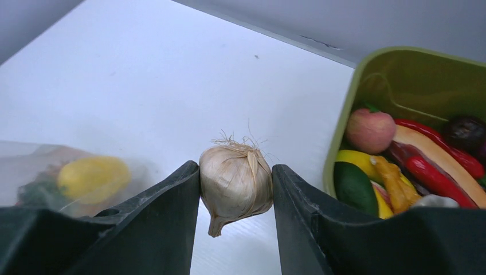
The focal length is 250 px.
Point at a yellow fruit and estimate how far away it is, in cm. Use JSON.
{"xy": [93, 177], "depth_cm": 32.9}
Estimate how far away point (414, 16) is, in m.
0.44
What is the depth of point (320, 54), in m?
0.56
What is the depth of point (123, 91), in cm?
53.6
